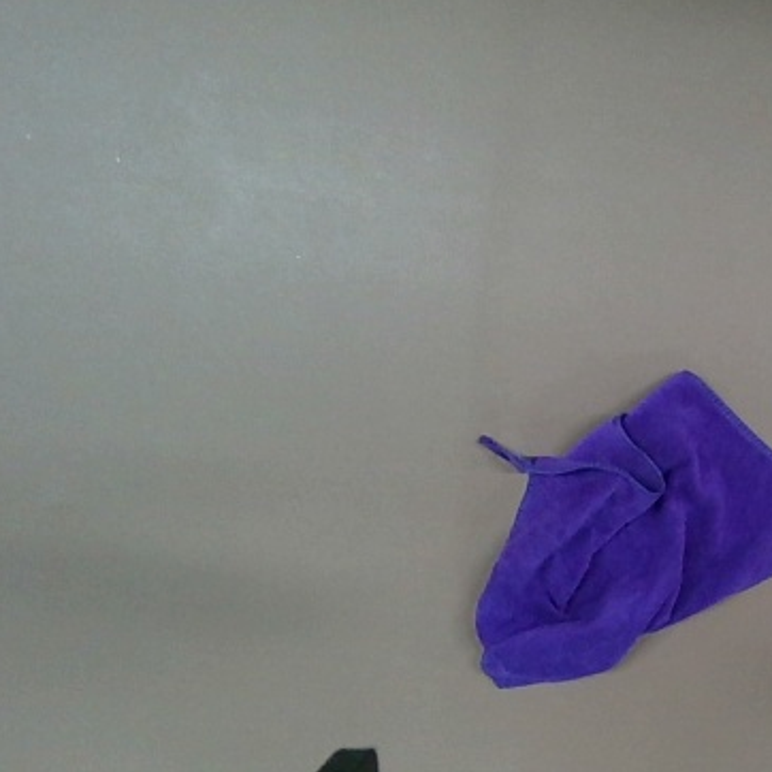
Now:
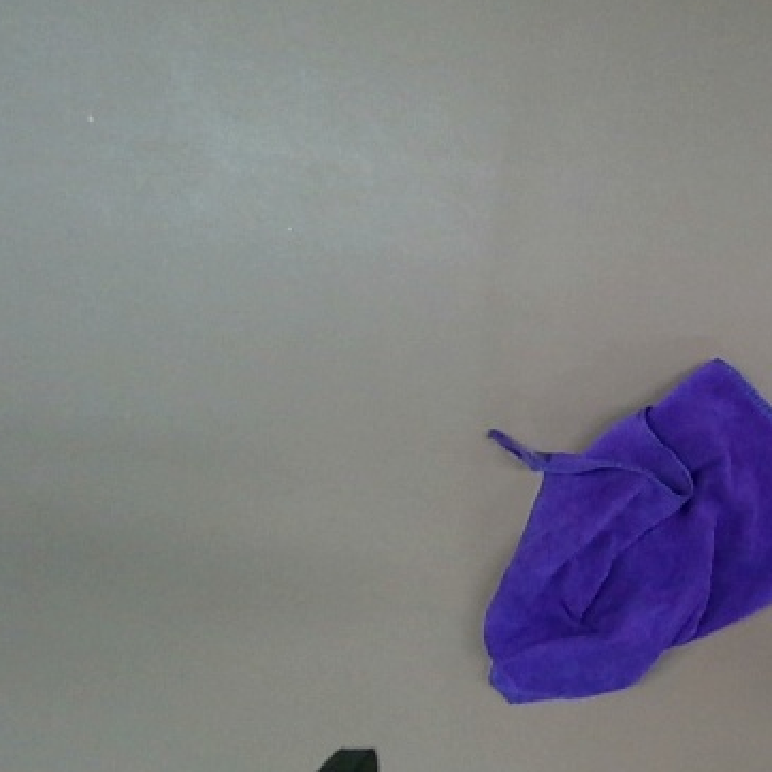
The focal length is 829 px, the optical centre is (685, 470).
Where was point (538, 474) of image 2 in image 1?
[524, 475]
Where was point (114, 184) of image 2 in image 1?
[138, 217]
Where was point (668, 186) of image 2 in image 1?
[639, 217]
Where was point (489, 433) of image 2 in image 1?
[479, 440]
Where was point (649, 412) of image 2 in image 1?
[624, 418]
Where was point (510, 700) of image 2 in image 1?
[500, 685]
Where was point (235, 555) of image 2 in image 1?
[246, 554]
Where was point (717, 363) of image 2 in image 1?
[685, 374]
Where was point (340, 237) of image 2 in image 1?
[343, 264]
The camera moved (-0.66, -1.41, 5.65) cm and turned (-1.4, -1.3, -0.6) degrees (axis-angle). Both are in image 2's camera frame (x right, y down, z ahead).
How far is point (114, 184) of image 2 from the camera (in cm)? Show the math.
Same point in image 1: (138, 217)
Lens distortion: too large to triangulate
Estimated depth ~ 49.5 cm
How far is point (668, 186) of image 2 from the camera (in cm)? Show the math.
Same point in image 1: (639, 217)
Lens distortion: small
With the camera's turn undone = (639, 217) rotated by (1.4, 1.3, 0.6) degrees = (660, 195)
Shift in y = 195 - 186 = 9 px, too small to triangulate
Estimated depth ~ 50.2 cm
